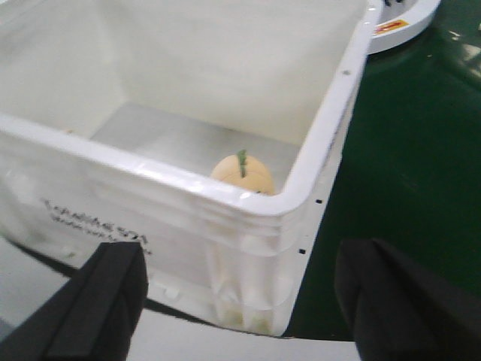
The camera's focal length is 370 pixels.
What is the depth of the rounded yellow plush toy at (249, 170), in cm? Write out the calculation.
Real span ≈ 6.1 cm
Opposite edges: (220, 161), (271, 178)
Span in pixels = √((271 - 220)² + (178 - 161)²) = 54 px
Distance = focal length × real span / span in pixels = 370 × 6.1 / 54 = 41.8 cm
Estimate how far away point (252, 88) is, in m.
0.48
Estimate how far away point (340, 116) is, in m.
0.25
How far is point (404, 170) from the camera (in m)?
0.48
